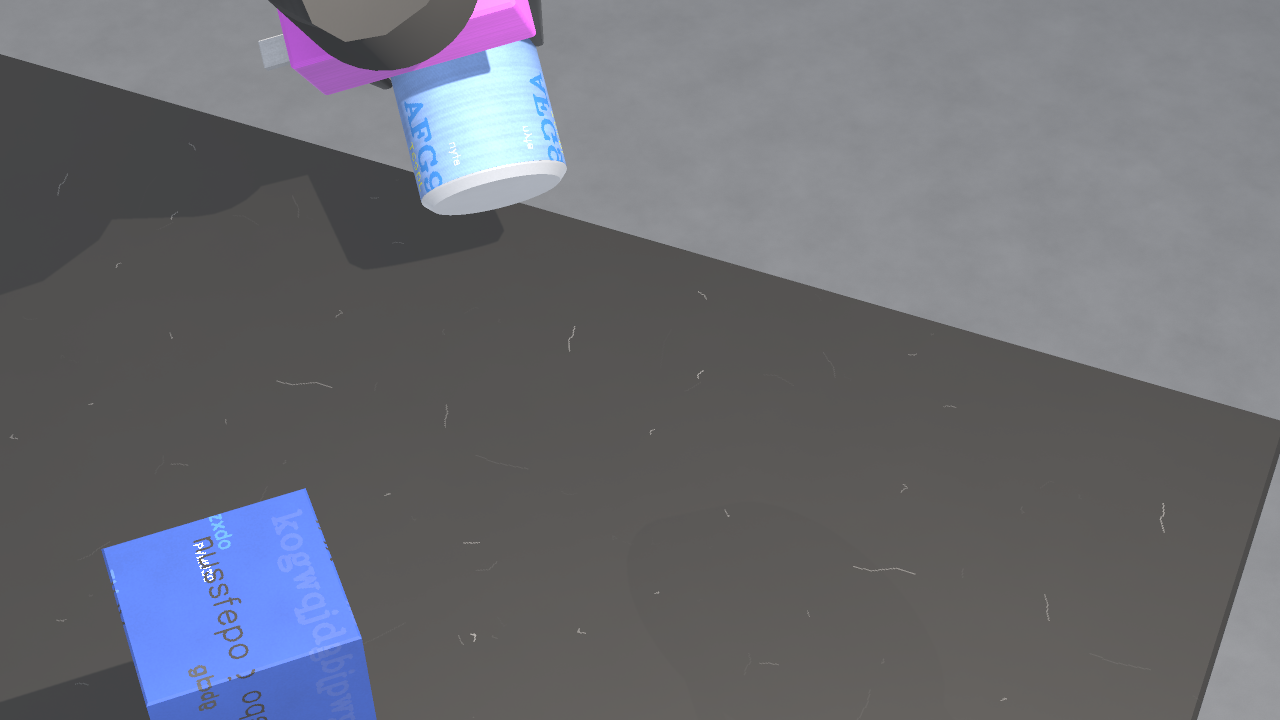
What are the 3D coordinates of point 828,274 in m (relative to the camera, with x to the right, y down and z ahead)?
(0.169, -0.076, 2.019)

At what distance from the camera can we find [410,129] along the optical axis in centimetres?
98.7

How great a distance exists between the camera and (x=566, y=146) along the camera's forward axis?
7.029 ft

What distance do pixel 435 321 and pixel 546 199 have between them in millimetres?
996

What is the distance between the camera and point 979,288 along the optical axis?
200.4 centimetres

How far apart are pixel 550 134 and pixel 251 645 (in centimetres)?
32.7

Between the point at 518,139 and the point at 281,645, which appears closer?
the point at 281,645

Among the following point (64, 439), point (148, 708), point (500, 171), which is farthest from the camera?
point (64, 439)

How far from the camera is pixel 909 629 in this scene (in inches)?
38.36

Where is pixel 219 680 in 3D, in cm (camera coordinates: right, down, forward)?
(-13.5, 10.3, 72.7)

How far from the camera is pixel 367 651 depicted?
0.971 m

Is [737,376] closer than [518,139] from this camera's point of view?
No

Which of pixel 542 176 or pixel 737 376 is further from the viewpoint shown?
pixel 737 376

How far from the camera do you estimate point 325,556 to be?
2.495 ft

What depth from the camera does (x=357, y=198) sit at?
1.167 metres

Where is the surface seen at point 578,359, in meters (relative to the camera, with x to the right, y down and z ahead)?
(-0.030, 0.000, 1.086)

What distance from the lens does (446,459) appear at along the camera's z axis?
104.5 centimetres

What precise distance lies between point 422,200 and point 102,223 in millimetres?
245

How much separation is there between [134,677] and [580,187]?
118.8 cm

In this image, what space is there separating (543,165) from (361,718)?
11.76 inches

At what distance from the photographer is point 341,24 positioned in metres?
0.706

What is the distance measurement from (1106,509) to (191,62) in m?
1.431

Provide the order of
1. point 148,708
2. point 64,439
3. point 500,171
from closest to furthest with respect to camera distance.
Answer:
point 148,708 → point 500,171 → point 64,439
